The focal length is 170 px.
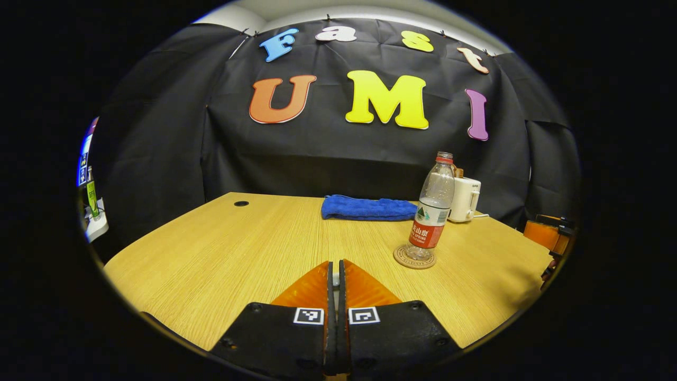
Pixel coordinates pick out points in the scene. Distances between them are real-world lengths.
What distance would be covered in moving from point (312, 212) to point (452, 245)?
1.305 ft

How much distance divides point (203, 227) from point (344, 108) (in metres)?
0.670

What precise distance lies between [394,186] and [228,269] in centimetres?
63.1

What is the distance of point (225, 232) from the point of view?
31.7 centimetres

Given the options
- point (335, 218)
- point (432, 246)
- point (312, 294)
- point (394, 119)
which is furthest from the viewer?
point (394, 119)

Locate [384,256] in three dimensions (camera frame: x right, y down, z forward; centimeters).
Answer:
(8.9, 13.2, 28.7)

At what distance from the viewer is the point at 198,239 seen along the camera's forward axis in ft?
0.846

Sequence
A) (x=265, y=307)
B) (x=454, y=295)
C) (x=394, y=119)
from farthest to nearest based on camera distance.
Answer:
(x=394, y=119) → (x=454, y=295) → (x=265, y=307)

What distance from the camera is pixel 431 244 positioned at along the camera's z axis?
25.3 cm

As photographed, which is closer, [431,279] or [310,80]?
[431,279]

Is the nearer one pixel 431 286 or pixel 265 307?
pixel 265 307

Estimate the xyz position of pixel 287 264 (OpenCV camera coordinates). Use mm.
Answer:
(-80, 131, 245)

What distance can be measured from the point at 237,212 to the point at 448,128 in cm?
87.2

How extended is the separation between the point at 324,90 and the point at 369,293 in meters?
0.775

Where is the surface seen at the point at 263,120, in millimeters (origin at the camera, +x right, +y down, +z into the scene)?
(-322, -364, 627)

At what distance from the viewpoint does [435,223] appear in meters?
0.243

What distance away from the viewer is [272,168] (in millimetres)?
662

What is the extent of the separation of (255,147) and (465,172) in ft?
3.105

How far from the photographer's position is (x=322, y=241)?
13.27 inches

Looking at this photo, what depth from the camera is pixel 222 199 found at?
1.818ft

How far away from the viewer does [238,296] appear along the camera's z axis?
0.498ft

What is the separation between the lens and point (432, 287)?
0.187 metres

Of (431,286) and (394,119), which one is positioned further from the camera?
(394,119)
